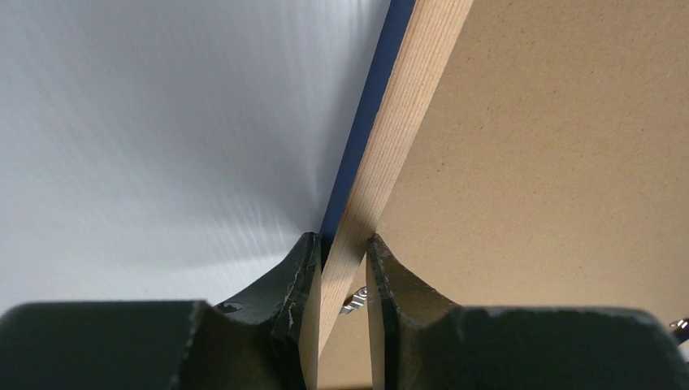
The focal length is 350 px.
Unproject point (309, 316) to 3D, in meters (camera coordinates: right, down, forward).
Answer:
(-0.010, 0.034, 0.098)

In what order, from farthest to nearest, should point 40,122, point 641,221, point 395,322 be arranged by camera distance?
point 641,221 → point 40,122 → point 395,322

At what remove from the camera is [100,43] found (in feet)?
0.306

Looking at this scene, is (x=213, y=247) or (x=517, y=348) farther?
(x=213, y=247)

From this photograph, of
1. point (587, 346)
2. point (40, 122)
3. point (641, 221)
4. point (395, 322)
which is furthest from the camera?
point (641, 221)

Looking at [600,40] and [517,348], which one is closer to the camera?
[517,348]

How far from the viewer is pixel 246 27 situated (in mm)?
95

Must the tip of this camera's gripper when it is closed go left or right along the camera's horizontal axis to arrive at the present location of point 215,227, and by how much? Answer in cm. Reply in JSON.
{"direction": "left", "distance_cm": 5.1}

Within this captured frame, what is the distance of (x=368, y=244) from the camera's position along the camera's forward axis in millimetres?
131

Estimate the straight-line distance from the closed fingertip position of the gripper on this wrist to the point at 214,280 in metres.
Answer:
0.065

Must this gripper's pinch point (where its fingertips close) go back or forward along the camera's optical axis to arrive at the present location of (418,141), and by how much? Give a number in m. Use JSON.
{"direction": "back", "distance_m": 0.023}

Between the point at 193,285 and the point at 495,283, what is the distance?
0.160 meters

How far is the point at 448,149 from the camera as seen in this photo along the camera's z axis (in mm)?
131

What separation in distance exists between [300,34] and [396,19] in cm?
2.7

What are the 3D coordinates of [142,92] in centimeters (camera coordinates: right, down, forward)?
(-6.0, -3.1, 10.3)

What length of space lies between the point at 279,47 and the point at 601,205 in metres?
0.167

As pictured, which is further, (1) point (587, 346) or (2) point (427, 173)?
(2) point (427, 173)

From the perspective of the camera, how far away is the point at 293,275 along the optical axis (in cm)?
9.4

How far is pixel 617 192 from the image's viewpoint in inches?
6.40

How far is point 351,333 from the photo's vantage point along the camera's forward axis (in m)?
0.201

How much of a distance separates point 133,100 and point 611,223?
0.219 metres

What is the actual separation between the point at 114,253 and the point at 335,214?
9.4 centimetres

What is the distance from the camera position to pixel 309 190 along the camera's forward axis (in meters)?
0.135

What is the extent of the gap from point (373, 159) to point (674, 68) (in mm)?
117

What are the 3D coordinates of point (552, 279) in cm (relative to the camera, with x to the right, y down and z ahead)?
(12.4, 4.9, 20.3)

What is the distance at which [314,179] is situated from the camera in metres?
0.132

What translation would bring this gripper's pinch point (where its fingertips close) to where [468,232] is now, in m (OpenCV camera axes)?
(0.060, -0.002, 0.014)
